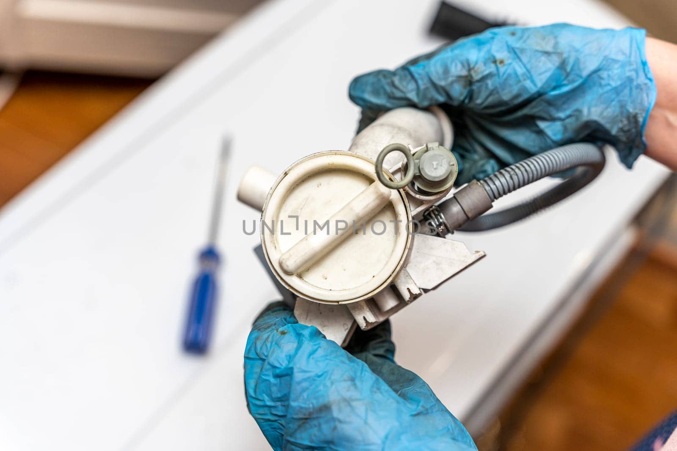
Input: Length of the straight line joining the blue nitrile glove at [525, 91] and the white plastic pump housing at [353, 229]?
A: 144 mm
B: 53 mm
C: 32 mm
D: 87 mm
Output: A
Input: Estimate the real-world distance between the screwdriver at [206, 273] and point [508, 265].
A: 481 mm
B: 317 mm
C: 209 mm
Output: C
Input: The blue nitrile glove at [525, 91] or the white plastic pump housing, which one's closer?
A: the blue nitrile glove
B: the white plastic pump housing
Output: B
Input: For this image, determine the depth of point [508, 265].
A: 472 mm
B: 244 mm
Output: A
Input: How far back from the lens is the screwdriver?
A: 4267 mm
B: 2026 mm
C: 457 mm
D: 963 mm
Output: C
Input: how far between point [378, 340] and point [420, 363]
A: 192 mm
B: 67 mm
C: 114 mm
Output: B
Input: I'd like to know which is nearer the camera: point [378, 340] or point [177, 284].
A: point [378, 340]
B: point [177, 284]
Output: A
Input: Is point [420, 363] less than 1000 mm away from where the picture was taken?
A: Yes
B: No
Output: A
